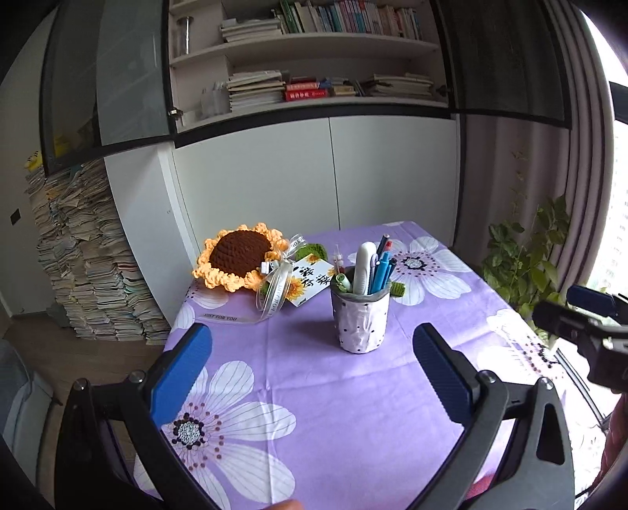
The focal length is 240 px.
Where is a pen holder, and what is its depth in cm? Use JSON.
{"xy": [360, 317], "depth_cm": 26.3}
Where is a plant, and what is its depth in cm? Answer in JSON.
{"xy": [522, 273], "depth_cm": 50.0}
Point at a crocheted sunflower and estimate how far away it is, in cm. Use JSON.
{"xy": [230, 261], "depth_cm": 43.3}
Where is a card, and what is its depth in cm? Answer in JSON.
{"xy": [313, 273], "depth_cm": 41.9}
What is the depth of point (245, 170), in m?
0.701
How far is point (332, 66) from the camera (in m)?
0.818
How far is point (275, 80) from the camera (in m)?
0.631
